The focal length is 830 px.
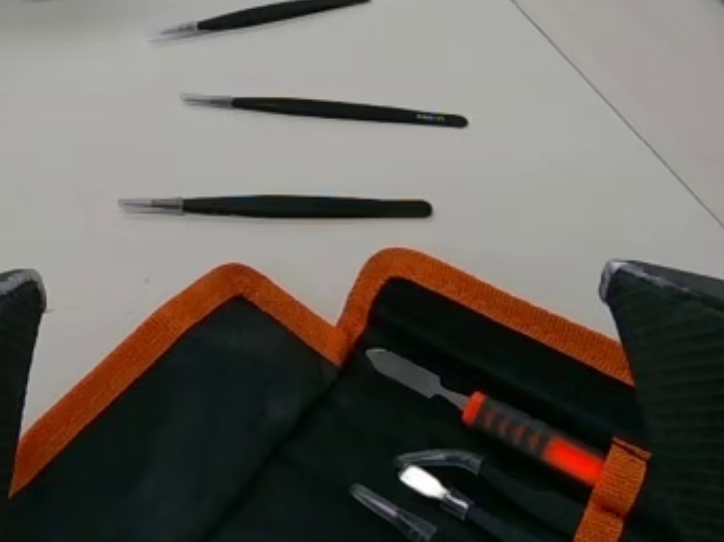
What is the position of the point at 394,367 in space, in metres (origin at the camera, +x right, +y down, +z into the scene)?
(0.010, 0.029, 0.265)

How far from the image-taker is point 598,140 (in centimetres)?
37.9

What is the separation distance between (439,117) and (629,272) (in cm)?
28.2

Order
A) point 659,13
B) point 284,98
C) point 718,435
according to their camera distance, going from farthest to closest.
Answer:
point 659,13, point 284,98, point 718,435

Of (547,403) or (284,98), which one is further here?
(284,98)

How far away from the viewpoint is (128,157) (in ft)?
1.109

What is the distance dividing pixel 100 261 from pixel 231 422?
9.1 cm

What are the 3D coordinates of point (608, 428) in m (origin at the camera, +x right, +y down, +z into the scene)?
(0.067, 0.043, 0.242)

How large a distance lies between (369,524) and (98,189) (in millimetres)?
170

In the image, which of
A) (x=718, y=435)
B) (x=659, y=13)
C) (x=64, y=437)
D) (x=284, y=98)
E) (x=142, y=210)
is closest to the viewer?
(x=718, y=435)

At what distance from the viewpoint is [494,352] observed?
256mm

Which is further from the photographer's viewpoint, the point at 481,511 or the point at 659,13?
the point at 659,13

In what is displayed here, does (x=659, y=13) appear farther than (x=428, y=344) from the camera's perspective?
Yes

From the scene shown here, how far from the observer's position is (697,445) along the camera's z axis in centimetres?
8.9

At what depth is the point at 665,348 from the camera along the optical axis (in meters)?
0.095

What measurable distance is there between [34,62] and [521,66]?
23.4cm

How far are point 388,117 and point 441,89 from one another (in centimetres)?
3.7

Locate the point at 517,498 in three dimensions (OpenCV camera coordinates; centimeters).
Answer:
(4.2, 6.2, 24.2)

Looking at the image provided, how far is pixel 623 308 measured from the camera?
4.10 inches

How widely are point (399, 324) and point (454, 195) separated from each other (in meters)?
0.092

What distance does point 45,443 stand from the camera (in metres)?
0.226

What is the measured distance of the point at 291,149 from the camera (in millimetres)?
353

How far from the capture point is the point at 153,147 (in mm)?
344
